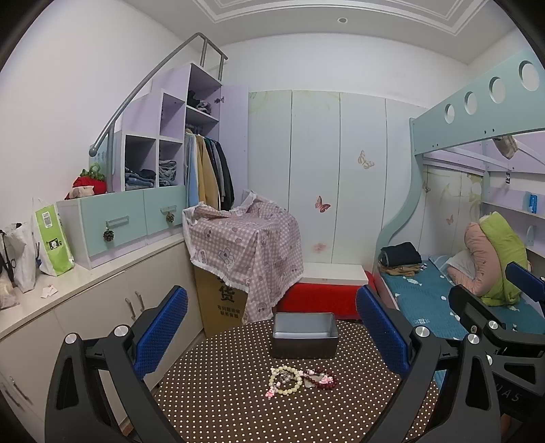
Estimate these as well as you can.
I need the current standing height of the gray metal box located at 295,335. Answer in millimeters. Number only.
70

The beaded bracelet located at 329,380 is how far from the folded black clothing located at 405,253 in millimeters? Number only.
1387

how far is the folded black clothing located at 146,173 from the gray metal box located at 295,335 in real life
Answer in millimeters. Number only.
1061

